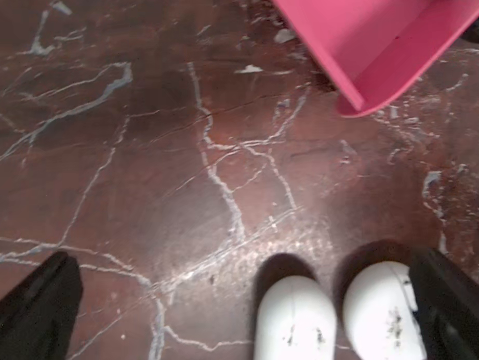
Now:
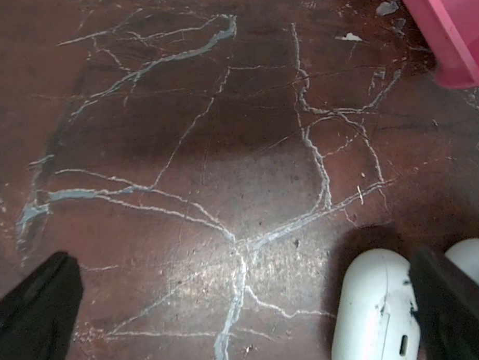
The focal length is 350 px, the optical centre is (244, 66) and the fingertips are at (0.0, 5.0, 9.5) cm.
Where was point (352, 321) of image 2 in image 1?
[263, 352]
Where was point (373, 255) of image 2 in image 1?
[284, 284]
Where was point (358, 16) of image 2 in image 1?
[257, 47]
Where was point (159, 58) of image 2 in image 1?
[54, 115]
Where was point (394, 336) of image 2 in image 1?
out of view
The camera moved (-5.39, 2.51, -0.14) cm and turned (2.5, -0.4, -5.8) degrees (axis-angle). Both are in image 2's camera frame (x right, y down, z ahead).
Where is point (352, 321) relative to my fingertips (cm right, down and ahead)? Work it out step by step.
Same point in image 1: (263, 352)
Lens distortion: small
With the camera's turn undone = (263, 352) rotated by (-2.5, 0.4, 5.8) degrees = (235, 379)
Parallax in x = 235 - 352 = -117 px
Pixels from centre = 235 - 244 = -9 px
Depth = (focal length * move right - pixels from centre * move ahead) / parallax = (350 * (-5.39) - (-9) * (-0.14)) / (-117) = (-1886.5 - 1.26) / (-117) = -1887.76 / (-117) = 16.1 cm
Right of the camera ≈ 5.0 cm
Down from the camera ≈ 10.9 cm
From the fingertips = (right, down, depth) - fingertips = (5.0, 10.9, 16.1) - (0.0, 5.0, 9.5) = (5.0, 5.9, 6.6) cm
Between the fingers? no
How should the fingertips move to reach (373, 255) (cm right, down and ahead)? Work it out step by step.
Same point in image 1: (284, 284)
Lens distortion: small
With the camera's turn undone = (284, 284) rotated by (-2.5, 0.4, 5.8) degrees = (264, 309)
Parallax in x = 264 - 373 = -109 px
Pixels from centre = 264 - 244 = 20 px
Depth = (focal length * move right - pixels from centre * move ahead) / parallax = (350 * (-5.39) - 20 * (-0.14)) / (-109) = (-1886.5 - (-2.8)) / (-109) = -1883.7 / (-109) = 17.3 cm
Right of the camera ≈ 6.4 cm
Down from the camera ≈ 8.7 cm
From the fingertips = (right, down, depth) - fingertips = (6.4, 8.7, 17.3) - (0.0, 5.0, 9.5) = (6.4, 3.7, 7.8) cm
Between the fingers? no
